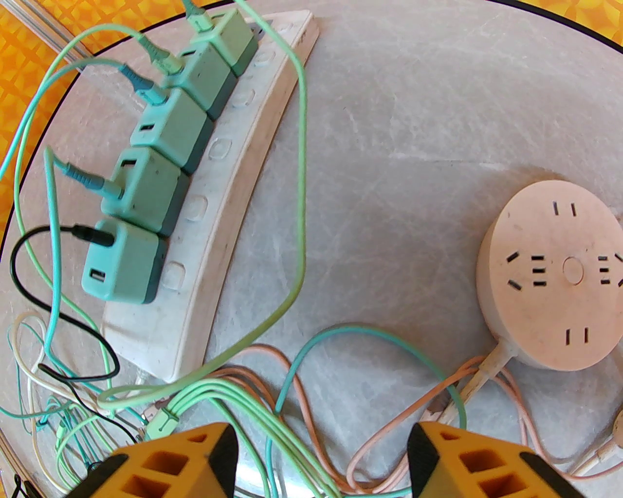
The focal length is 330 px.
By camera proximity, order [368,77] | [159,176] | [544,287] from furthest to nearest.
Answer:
[368,77] → [159,176] → [544,287]

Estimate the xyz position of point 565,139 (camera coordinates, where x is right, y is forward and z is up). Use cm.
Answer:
(17.7, 16.0, 9.0)

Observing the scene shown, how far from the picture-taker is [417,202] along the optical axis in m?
0.18

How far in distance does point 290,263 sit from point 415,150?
0.10 meters

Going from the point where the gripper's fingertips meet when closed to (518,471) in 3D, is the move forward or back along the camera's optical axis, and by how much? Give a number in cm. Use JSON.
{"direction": "back", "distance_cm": 3.7}

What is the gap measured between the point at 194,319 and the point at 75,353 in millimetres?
172

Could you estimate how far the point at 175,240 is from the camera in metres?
0.18

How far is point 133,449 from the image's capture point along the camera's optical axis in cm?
6.3

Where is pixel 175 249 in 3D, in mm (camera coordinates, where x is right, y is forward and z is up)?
(-81, 181, 11)

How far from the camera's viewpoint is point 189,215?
18.2 centimetres

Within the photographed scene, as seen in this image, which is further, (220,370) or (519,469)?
(220,370)

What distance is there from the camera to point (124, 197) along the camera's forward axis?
14.2 cm

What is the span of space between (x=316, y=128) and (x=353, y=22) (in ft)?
0.44

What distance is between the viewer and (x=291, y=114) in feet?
0.71

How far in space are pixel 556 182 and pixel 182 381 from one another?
23.9 centimetres

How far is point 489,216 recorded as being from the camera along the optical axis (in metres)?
0.17

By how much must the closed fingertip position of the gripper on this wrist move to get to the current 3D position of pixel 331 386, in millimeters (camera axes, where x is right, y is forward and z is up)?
(7, 81, -16)

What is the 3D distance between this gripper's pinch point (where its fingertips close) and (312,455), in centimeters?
7.8

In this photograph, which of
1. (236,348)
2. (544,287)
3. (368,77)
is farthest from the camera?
(368,77)

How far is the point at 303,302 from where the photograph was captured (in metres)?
0.18

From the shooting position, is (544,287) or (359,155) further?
(359,155)

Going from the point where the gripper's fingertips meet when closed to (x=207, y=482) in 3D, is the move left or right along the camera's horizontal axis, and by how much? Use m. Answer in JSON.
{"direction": "left", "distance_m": 0.028}

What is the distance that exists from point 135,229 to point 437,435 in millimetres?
158

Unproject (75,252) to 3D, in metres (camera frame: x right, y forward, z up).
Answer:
(-0.238, 0.258, 0.015)

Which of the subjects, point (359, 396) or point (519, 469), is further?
point (359, 396)

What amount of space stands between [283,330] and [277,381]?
3.0 centimetres

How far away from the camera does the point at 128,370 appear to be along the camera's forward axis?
21.0 centimetres
